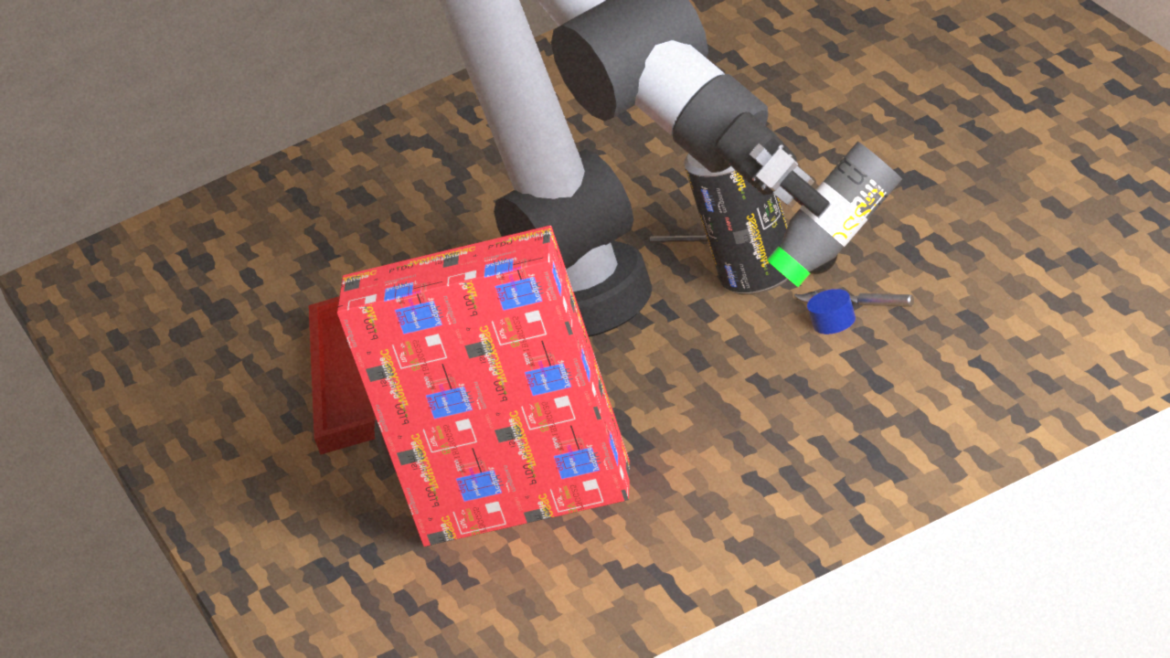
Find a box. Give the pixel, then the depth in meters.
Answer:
(485,386), 2.886 meters

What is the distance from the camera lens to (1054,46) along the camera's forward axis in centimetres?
336.1

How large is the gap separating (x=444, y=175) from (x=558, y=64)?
664mm

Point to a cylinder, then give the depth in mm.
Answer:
(831, 312), 3049 mm

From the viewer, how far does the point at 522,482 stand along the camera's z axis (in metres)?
2.931

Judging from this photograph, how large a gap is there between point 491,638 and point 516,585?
0.064m

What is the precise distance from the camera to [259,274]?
3.419 meters

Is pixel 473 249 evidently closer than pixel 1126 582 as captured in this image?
No

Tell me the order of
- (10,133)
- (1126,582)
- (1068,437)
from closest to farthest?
(1126,582)
(1068,437)
(10,133)

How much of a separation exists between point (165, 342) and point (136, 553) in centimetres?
112.7

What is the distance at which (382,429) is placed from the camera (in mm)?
2908

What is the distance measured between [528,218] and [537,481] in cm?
27.2

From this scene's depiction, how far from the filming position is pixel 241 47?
555.6cm

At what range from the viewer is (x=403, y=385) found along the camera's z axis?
2.887 m

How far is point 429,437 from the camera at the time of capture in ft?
9.550

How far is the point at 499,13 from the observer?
305.6cm

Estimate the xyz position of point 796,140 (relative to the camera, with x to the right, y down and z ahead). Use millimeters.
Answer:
(184, -164, 3348)

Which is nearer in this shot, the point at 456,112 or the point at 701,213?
the point at 701,213

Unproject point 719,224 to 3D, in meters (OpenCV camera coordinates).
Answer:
(0.109, -0.085, 3.112)
